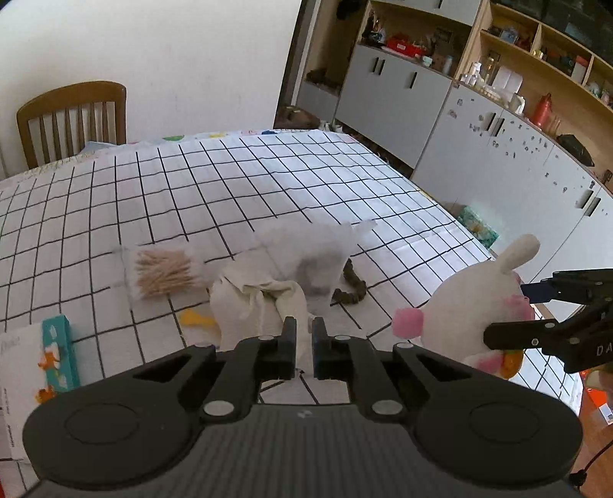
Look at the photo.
depth reading for the surface at x=381, y=374: 0.07 m.
the surface at x=528, y=112 depth from viewpoint: 1.31 m.
d(the surface at x=381, y=374, the surface at x=282, y=361): 0.03 m.
camera distance the surface at x=544, y=189 minus the surface at x=282, y=361: 1.19 m.
